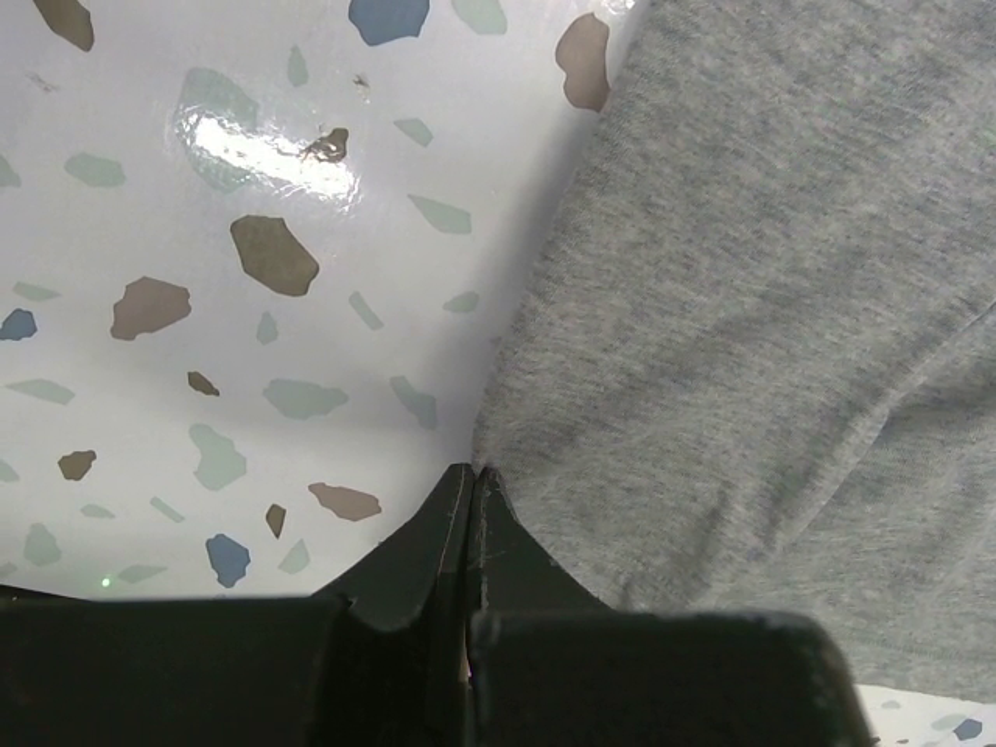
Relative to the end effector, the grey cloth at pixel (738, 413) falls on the right.
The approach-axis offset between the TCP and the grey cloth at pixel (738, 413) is 0.8 inches.
